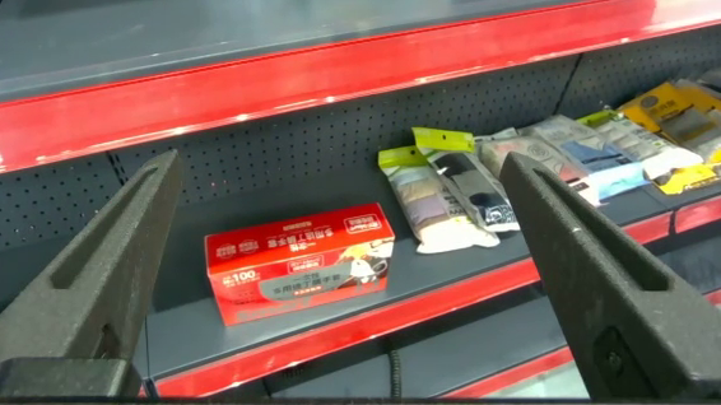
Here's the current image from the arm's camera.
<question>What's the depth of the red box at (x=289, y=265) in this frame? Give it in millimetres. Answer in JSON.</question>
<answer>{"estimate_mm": 501}</answer>
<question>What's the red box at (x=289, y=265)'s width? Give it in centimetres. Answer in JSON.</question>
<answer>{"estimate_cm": 12.4}</answer>
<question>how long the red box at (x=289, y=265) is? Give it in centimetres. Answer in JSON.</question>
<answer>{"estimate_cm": 22.8}</answer>
